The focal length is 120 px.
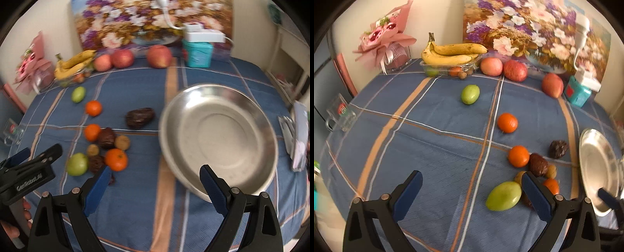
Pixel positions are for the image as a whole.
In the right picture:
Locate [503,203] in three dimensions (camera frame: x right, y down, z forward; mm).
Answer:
(42, 86, 132)

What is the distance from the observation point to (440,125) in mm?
234

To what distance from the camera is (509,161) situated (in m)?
0.19

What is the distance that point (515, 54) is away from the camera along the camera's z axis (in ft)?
1.03

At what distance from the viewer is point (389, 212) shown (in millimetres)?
48

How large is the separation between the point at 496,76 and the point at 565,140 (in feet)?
0.91

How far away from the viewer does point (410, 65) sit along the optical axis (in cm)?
43.2

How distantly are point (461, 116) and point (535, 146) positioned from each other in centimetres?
16.2

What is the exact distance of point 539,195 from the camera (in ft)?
0.23

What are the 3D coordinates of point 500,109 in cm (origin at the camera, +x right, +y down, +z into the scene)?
(6.6, -6.1, 25.8)

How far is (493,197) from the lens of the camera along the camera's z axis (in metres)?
0.14

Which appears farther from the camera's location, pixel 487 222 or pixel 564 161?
pixel 564 161

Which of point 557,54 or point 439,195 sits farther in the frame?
point 557,54

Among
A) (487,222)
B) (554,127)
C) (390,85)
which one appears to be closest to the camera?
(487,222)

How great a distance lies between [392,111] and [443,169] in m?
0.22

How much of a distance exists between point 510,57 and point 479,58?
0.389 feet

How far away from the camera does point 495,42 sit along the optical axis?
30.4 cm
